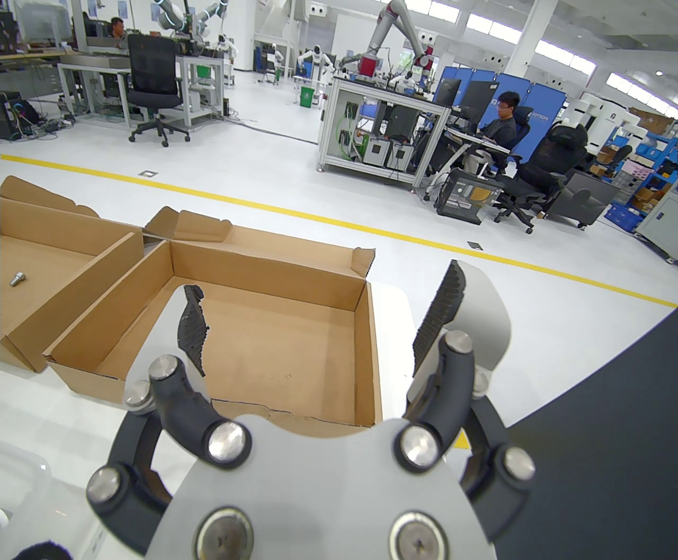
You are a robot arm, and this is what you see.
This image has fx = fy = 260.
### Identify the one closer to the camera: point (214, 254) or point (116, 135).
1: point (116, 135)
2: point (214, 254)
2

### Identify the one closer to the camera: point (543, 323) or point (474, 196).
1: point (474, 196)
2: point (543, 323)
2

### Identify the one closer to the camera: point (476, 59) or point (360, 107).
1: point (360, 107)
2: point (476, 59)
1

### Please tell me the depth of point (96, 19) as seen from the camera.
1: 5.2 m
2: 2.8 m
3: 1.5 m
2

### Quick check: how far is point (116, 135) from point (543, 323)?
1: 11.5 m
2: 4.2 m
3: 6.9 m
2

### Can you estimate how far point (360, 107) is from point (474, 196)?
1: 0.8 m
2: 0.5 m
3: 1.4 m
3

